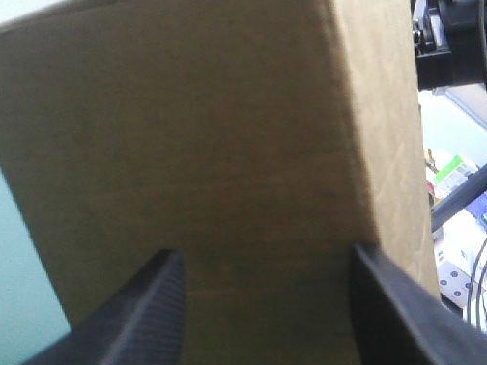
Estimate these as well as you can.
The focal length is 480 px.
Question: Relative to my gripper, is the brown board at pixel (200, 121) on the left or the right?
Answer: left

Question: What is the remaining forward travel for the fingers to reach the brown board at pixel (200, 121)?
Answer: approximately 0.3 inches

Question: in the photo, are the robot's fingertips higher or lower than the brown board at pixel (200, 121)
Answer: lower

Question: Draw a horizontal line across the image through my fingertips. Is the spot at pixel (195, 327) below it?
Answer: yes

